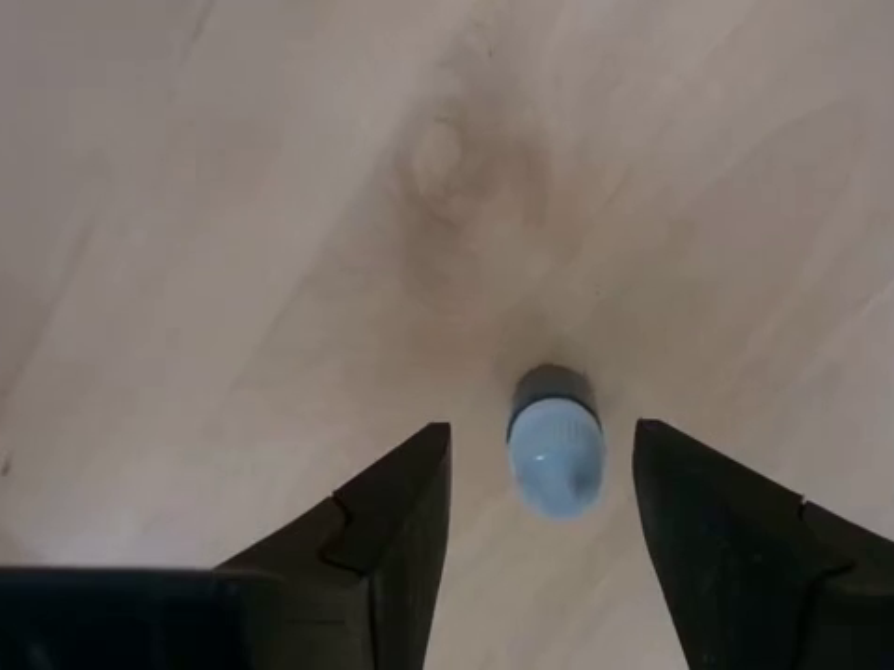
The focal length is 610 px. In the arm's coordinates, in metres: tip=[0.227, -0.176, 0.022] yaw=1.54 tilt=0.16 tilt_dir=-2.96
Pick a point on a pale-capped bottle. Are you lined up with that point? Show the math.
Pale-capped bottle: pixel (555, 443)
Where the gripper would land: (522, 426)
Gap right in the picture ≈ 0.006 m
Gap up in the picture ≈ -0.002 m
Picture right, in the arm's axes = (cos(yaw), sin(yaw)) = (cos(1.54), sin(1.54)) = (0.031, 1.000)
Picture up, in the arm's axes = (-sin(yaw), cos(yaw)) = (-1.000, 0.031)
Move = gap right × picture right + gap up × picture up = 0.006 × (0.031, 1.000) + (-0.002) × (-1.000, 0.031) = (0.002, 0.006) m
Goal = tip + move = (0.227, -0.176) + (0.002, 0.006) = (0.229, -0.170) m
Distance to move = √(0.002² + 0.006²) = 0.006 m
Lined up (within 0.02 m)? 0.006 < 0.02, so yes
